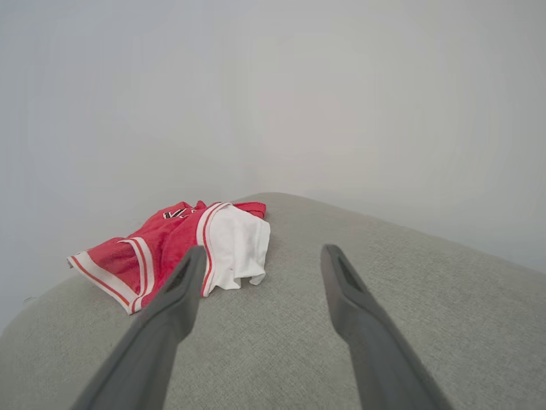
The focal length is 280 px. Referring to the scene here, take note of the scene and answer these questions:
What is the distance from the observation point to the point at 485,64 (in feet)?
1.139

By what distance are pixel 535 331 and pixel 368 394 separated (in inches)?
10.20

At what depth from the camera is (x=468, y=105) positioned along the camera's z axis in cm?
38.1

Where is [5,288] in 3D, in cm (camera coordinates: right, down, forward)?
(-76.4, 24.1, 73.5)

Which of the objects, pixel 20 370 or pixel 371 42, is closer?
pixel 20 370

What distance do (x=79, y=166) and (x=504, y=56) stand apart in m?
0.834

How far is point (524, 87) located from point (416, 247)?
8.86 inches

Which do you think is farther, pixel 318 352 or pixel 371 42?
pixel 371 42

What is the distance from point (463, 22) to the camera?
34.5 centimetres

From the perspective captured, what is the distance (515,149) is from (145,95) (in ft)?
2.324

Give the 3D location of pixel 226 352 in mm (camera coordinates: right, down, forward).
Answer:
(-40, 124, 235)

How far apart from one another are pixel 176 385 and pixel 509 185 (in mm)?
460

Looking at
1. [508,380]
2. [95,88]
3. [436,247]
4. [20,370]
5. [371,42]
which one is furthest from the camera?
[95,88]

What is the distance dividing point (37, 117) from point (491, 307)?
88.0 cm

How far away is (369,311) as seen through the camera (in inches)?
3.12

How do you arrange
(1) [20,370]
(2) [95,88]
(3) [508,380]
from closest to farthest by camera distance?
1. (3) [508,380]
2. (1) [20,370]
3. (2) [95,88]

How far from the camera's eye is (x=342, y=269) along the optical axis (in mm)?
94

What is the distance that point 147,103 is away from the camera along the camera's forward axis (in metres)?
0.661

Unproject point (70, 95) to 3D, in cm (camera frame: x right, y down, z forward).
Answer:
(-46.7, -25.2, 60.9)

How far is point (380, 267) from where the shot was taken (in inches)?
12.28

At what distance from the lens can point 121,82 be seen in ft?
2.076

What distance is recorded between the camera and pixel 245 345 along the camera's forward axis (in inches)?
9.39

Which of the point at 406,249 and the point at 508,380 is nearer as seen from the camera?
the point at 508,380
